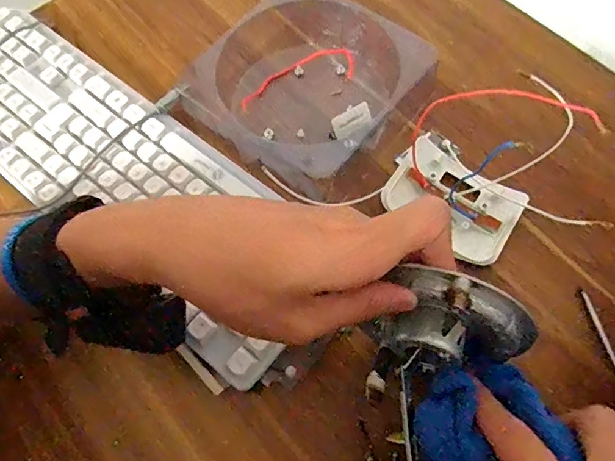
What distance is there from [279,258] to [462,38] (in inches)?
13.49

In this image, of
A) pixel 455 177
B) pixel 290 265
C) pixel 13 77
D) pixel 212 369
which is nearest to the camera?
pixel 290 265

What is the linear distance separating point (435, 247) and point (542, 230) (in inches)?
7.03

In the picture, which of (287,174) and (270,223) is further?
(287,174)

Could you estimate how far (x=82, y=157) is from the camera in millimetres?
384

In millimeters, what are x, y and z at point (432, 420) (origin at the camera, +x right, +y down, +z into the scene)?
(72, 109, 266)

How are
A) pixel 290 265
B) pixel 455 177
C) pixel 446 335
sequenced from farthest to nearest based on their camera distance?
1. pixel 455 177
2. pixel 446 335
3. pixel 290 265

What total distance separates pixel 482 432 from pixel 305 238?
14.5 cm

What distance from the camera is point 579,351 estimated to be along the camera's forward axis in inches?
12.45

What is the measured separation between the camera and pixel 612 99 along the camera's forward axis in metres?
0.399

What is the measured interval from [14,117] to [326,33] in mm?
287

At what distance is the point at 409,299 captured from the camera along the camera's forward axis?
0.242m

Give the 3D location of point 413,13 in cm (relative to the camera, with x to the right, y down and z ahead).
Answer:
(10.4, -21.3, 45.3)

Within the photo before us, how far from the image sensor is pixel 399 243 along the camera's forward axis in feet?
0.690

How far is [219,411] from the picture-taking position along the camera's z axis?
1.072 feet

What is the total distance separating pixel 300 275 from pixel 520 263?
22.1 centimetres

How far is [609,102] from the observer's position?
0.398m

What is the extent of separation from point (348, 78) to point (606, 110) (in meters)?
0.224

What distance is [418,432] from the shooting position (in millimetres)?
270

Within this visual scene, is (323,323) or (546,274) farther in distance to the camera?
(546,274)

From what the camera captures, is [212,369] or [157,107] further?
[157,107]

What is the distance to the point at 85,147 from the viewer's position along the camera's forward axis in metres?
0.391

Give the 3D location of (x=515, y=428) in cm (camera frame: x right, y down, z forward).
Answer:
(10.6, 10.1, 23.5)
